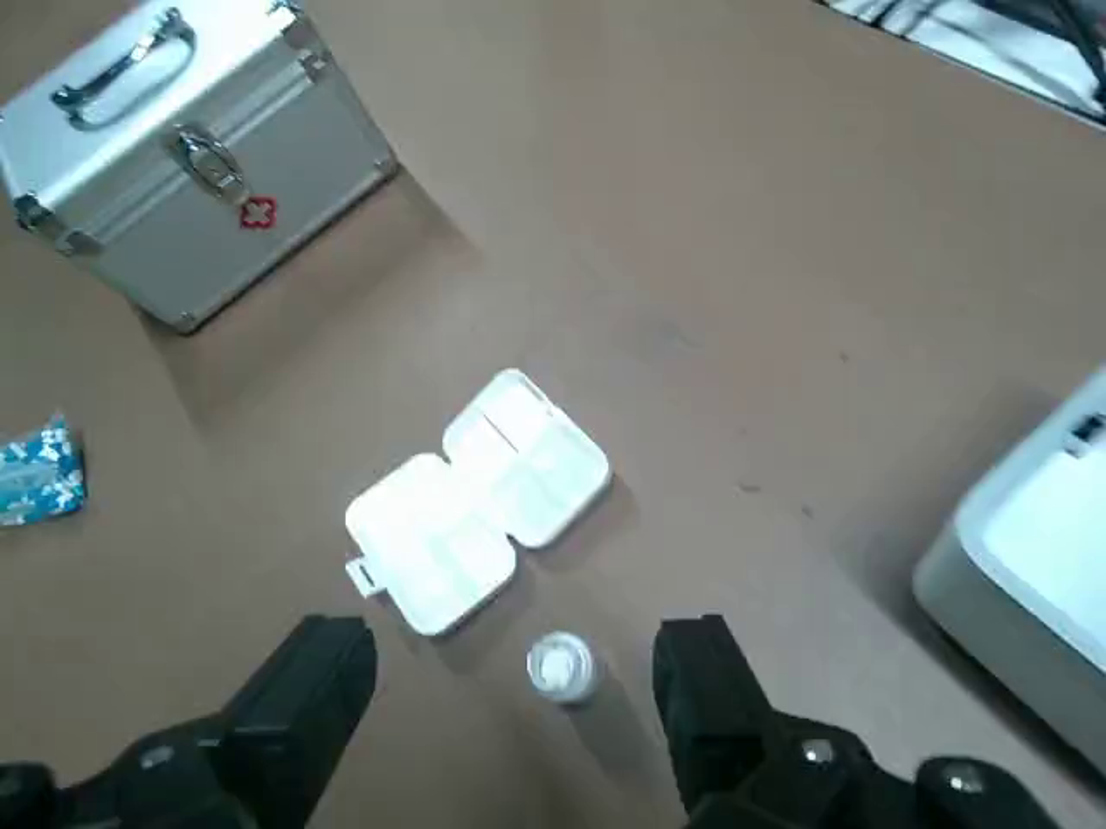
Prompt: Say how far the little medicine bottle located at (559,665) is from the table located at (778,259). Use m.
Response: 0.305 metres

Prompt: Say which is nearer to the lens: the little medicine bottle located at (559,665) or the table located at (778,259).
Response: The little medicine bottle

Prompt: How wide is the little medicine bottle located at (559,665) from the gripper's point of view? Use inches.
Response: 1.5 inches

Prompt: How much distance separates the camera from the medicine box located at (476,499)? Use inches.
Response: 16.9 inches

